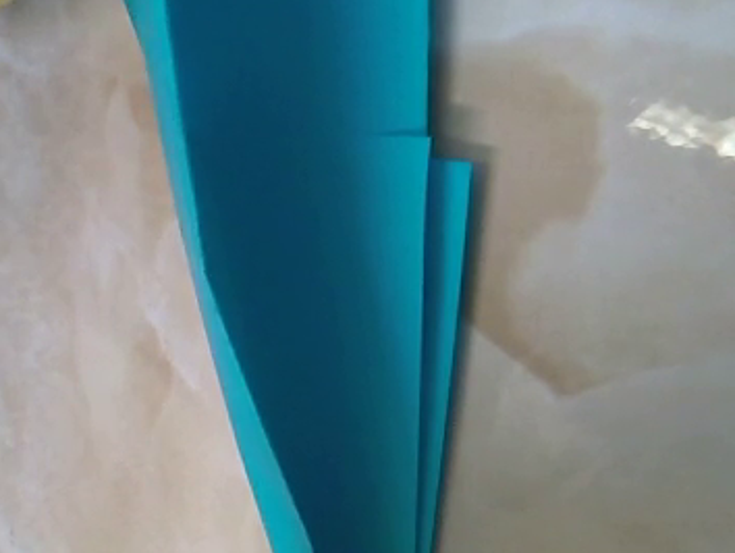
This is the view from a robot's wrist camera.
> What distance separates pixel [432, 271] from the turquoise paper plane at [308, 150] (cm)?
Approximately 1.7 centimeters.
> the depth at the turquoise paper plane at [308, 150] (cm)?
Somewhere near 8.2 centimeters.
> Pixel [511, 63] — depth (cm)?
Somewhere near 7.5 centimeters.
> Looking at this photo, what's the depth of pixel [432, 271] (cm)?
Pixel [432, 271] sits about 7.9 centimeters away.
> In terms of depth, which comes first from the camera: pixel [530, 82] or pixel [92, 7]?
Going with pixel [530, 82].
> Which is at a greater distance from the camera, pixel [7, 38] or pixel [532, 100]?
It would be pixel [7, 38].
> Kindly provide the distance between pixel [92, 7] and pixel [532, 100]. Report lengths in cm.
8.4 centimeters
